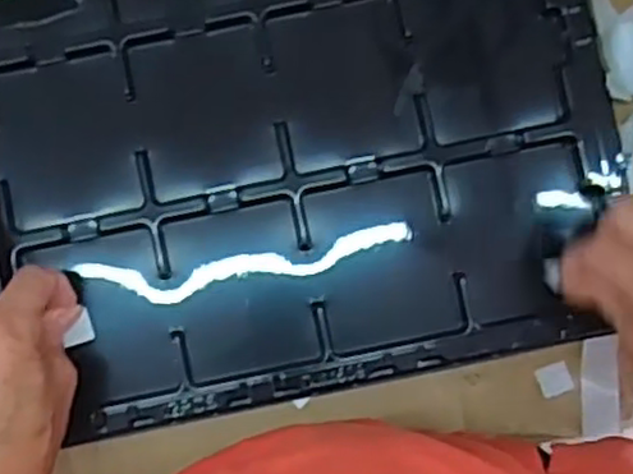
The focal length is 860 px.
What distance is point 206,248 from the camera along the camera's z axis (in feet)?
1.609

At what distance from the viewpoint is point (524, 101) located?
50.2 centimetres

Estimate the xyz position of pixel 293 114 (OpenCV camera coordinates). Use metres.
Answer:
(-0.014, -0.071, 0.497)

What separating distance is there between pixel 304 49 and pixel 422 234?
4.98 inches

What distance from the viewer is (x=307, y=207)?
49.3 centimetres

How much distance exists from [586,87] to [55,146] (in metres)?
0.308

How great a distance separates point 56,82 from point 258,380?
21.0 cm

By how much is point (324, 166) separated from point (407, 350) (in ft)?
0.375

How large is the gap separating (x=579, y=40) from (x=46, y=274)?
0.325 m

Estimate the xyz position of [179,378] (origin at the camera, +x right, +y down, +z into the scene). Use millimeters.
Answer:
(-77, 80, 475)

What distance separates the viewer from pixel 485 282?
49.1 centimetres

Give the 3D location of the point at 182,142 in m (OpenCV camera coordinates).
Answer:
(-0.080, -0.055, 0.499)

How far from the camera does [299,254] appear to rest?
0.495 meters

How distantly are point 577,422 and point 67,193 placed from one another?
32.9cm

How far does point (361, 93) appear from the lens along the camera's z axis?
1.635 feet

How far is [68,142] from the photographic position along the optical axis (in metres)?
0.497

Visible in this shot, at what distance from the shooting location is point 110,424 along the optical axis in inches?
18.53

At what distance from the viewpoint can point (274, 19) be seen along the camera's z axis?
1.621ft
